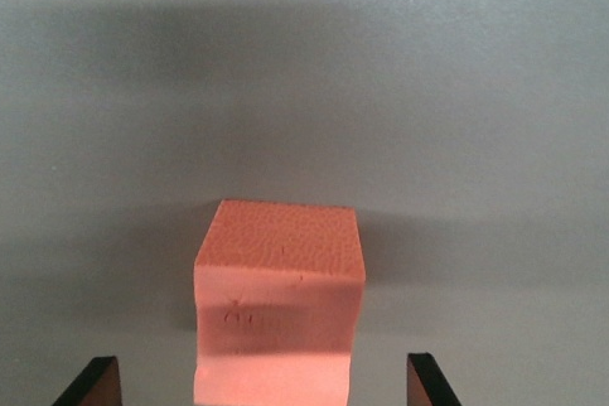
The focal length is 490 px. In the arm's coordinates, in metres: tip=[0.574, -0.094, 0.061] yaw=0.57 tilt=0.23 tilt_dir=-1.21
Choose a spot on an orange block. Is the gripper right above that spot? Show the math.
Orange block: pixel (278, 274)
Going straight down, the gripper lands at: (268, 338)
Gap right in the image ≈ 0.004 m
Gap up in the image ≈ 0.027 m
Image right, in the arm's axes = (cos(yaw), sin(yaw)) = (cos(0.57), sin(0.57)) = (0.842, 0.540)
Image up, in the arm's axes = (-sin(yaw), cos(yaw)) = (-0.540, 0.842)
Move = gap right × image right + gap up × image up = 0.004 × (0.842, 0.540) + 0.027 × (-0.540, 0.842) = (-0.011, 0.025) m
New position = tip + move = (0.574, -0.094) + (-0.011, 0.025) = (0.563, -0.069) m
Distance to move = √((-0.011)² + 0.025²) = 0.027 m
Lined up (within 0.02 m)? 0.027 ≥ 0.02, so no
